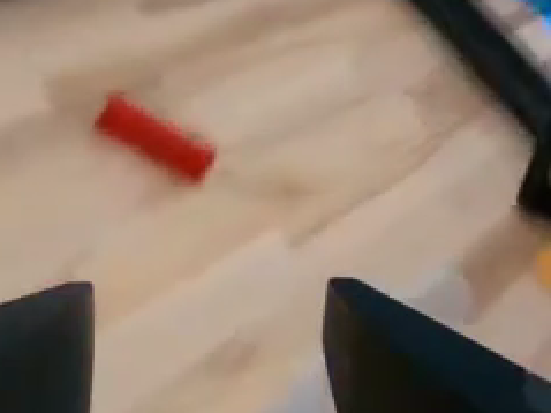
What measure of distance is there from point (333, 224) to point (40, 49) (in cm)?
23.1

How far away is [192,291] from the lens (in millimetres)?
436

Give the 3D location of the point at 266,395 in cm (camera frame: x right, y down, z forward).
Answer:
(-0.7, 10.6, 42.8)

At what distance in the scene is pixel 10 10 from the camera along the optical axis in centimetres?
46.9

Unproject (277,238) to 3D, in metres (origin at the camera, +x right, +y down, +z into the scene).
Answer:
(-0.001, 0.021, 0.496)

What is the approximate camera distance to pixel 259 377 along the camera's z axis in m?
0.432

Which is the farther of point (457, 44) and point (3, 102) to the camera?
point (457, 44)

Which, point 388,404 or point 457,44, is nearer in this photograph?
point 388,404

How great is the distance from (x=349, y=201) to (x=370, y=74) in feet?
0.485

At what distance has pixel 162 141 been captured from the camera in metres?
0.459

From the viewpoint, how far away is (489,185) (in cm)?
65.5

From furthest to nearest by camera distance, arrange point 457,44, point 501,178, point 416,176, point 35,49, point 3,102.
point 457,44
point 501,178
point 416,176
point 35,49
point 3,102

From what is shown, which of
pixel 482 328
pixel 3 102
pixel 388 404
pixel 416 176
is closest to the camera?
pixel 388 404

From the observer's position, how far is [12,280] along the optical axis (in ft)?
1.229

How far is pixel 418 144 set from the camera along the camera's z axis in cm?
63.4

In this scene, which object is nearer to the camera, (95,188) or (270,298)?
(95,188)

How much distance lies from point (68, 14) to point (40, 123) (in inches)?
3.97

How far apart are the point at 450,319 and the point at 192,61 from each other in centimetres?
25.5

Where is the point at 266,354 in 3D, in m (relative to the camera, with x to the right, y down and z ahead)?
(-0.007, 0.086, 0.443)

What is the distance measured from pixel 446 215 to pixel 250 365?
0.237 m

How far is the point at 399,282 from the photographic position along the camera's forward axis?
537 mm

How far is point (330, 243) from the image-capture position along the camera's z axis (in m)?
0.520

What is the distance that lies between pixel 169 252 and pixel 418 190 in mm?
238
